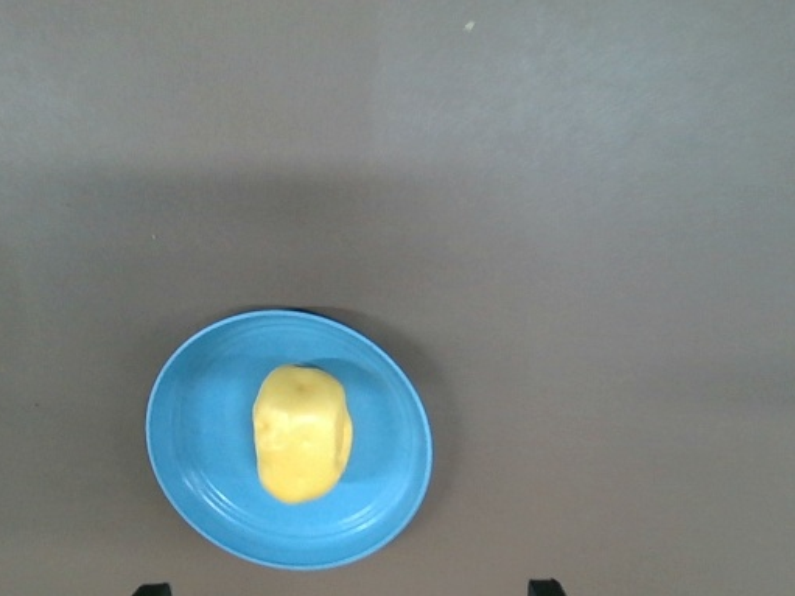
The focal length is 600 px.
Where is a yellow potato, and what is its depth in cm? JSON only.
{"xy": [302, 425], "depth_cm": 38.4}
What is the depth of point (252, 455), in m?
0.439
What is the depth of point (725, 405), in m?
0.403
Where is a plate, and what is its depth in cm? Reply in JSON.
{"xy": [198, 417], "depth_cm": 42.9}
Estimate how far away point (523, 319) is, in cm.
39.4
